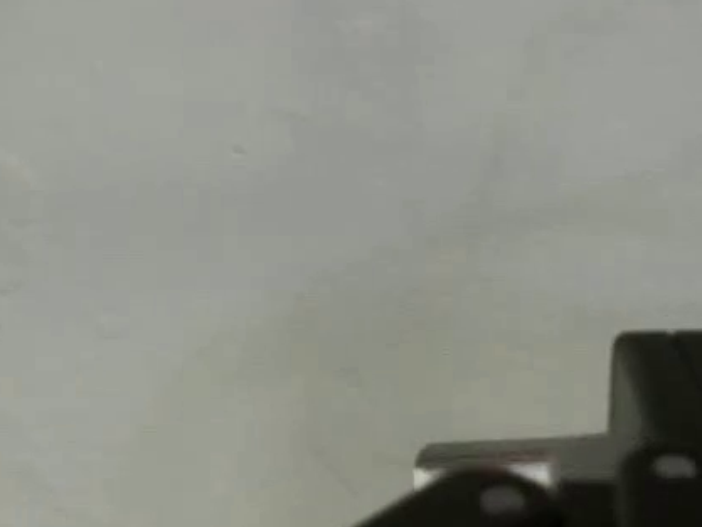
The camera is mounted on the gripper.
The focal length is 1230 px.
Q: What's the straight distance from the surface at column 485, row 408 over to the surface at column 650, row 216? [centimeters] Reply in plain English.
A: I get 6.8 centimeters.
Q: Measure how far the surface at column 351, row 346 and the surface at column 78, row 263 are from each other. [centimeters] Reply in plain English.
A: They're about 7.6 centimeters apart.
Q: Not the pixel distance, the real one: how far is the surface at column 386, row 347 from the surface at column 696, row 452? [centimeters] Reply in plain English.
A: Just about 19.2 centimeters.
